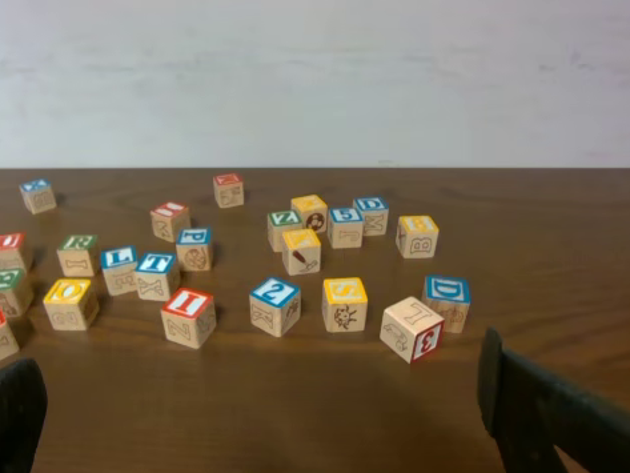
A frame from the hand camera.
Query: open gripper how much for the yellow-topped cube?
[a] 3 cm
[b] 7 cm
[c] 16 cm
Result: a
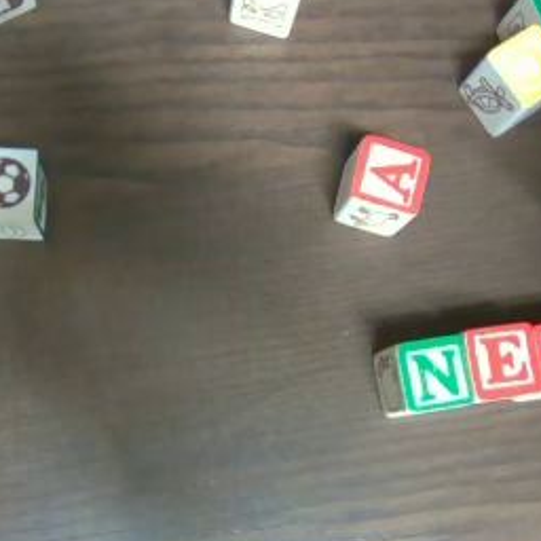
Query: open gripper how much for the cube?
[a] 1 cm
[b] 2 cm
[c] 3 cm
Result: c
